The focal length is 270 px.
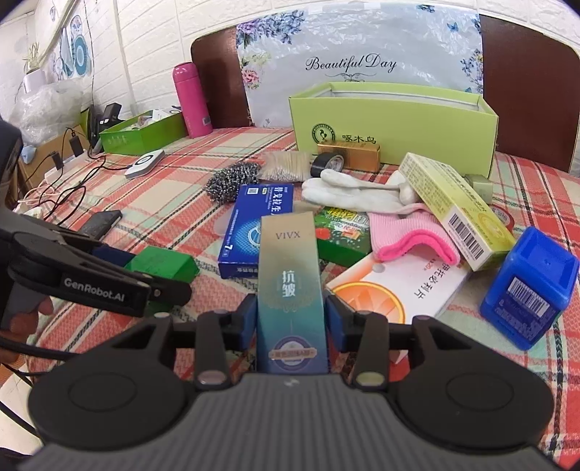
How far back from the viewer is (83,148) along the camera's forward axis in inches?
28.30

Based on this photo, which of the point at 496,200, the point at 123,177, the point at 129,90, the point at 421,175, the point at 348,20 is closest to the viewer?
the point at 421,175

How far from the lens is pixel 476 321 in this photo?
0.146m

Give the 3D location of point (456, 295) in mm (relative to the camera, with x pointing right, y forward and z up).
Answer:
(122, 166, -44)

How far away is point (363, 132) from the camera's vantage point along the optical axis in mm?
323

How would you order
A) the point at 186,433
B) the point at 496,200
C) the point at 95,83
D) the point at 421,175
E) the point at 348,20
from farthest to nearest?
the point at 95,83
the point at 348,20
the point at 496,200
the point at 421,175
the point at 186,433

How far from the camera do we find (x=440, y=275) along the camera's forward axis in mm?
161

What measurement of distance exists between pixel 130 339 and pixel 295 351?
70 mm

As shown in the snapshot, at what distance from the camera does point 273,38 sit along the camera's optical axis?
432 millimetres

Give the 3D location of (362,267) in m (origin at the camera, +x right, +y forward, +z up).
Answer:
(0.049, 0.177, -0.023)

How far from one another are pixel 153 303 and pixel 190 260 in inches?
2.57

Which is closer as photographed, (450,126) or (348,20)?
(450,126)

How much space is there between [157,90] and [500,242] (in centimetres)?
91.9

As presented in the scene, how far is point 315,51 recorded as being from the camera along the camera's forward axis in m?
0.417

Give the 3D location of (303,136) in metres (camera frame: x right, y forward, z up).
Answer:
(0.018, 0.372, 0.142)

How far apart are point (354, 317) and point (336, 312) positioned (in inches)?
0.46

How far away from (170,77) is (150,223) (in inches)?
23.29

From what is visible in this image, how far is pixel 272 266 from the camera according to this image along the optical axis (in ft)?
0.478

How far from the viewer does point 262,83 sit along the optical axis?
0.506 metres

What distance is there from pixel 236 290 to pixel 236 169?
153 millimetres

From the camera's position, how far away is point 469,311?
0.153 meters

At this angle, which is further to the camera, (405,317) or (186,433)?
(405,317)
